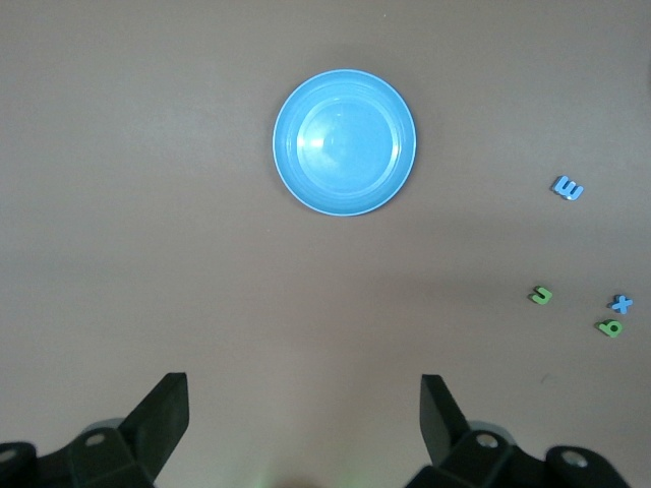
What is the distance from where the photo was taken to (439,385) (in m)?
0.139

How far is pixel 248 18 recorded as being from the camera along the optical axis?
546mm

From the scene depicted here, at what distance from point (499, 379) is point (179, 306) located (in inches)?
20.83

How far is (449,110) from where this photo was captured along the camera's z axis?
55.7 centimetres

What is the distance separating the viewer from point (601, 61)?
53.6 centimetres

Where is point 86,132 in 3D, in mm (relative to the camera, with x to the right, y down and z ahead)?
(-362, -173, 585)

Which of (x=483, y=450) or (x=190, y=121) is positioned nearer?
(x=483, y=450)

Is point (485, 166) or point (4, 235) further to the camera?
point (4, 235)

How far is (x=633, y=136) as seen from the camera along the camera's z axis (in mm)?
553

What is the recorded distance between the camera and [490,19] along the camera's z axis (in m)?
0.532

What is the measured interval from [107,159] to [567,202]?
2.257 feet

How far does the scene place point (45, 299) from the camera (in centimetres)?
64.0

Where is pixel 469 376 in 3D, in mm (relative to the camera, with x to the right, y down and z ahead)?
(227, 207, 633)

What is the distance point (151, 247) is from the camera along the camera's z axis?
24.22 inches

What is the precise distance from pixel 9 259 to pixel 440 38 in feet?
2.433

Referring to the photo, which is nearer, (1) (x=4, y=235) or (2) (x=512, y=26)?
(2) (x=512, y=26)

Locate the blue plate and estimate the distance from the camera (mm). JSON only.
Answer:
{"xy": [343, 142], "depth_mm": 567}

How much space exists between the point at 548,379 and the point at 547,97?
0.434 metres
